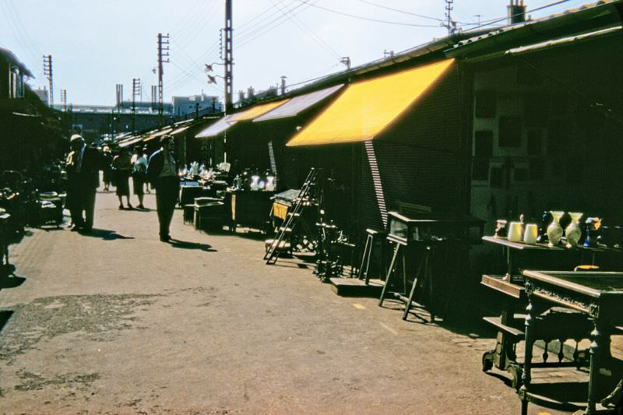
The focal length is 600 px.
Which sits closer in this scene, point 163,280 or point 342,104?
point 163,280

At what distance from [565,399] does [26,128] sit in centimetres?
1757

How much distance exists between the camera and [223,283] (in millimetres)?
9375

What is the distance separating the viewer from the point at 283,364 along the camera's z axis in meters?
5.65

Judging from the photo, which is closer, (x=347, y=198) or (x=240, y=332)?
(x=240, y=332)

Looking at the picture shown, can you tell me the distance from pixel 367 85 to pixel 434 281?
5.68 m

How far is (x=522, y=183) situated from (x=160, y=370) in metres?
6.18

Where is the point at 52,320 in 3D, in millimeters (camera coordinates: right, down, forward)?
(-3016, 1315, 7031)

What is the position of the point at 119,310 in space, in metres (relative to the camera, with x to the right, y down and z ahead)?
(-2.41, 1.29, 7.58)

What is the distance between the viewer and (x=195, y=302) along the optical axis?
811cm

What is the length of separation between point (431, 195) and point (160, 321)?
15.4 feet

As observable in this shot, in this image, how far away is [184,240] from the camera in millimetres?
14234

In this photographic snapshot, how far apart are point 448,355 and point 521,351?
924mm

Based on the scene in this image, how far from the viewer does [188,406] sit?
4.62 meters

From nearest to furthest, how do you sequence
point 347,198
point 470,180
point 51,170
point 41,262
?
1. point 470,180
2. point 41,262
3. point 347,198
4. point 51,170

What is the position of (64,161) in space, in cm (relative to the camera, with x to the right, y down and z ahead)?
(-1577, -293, 3850)

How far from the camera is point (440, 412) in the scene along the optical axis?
15.1 ft

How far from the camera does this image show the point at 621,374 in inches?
199

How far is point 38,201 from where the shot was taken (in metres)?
15.8

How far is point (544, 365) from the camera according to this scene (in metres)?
5.28

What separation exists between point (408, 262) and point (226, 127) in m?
12.0

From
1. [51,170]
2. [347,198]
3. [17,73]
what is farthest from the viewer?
[17,73]
